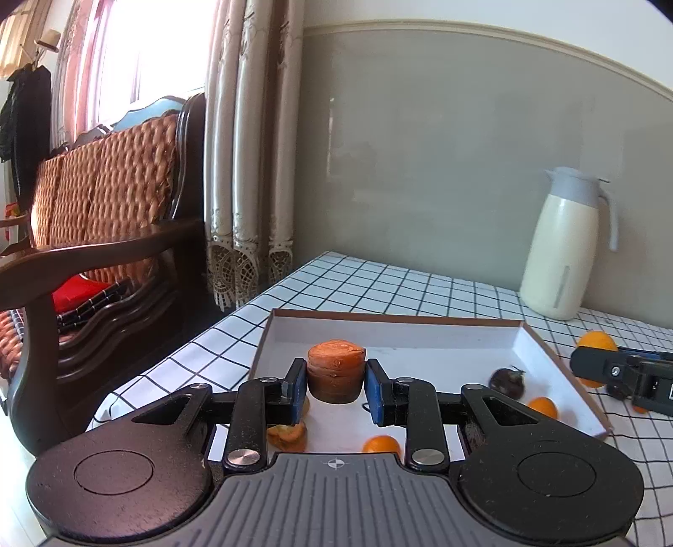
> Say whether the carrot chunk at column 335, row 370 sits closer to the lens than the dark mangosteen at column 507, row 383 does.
Yep.
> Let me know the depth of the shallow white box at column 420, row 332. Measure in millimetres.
Relative to the camera, the shallow white box at column 420, row 332 sits at a depth of 374 millimetres.
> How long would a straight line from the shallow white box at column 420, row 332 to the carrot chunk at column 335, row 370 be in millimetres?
The distance from the shallow white box at column 420, row 332 to the carrot chunk at column 335, row 370 is 263 millimetres.
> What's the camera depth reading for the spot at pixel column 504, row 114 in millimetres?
Looking through the camera, the spot at pixel column 504, row 114 is about 492 millimetres away.
